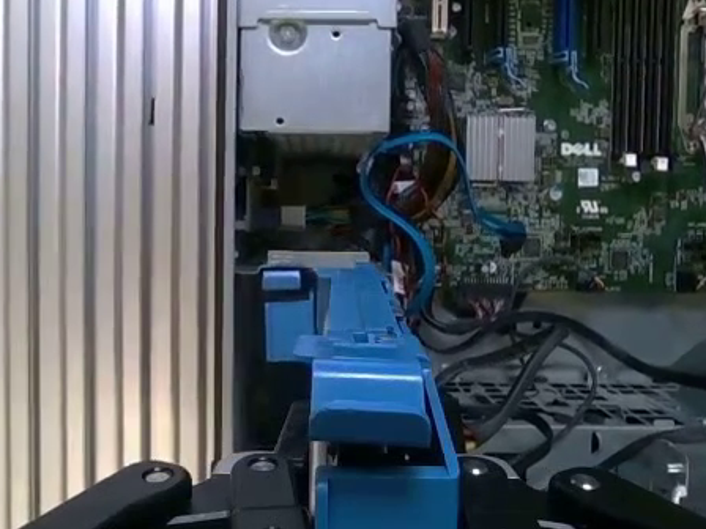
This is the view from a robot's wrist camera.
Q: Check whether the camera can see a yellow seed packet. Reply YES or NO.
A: NO
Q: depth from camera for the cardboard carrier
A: I can't see the cardboard carrier here.
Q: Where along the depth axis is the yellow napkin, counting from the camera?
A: I don't see the yellow napkin anywhere in the frame.
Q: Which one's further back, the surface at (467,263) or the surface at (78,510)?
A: The surface at (467,263)
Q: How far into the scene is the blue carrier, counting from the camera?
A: 4.2 inches
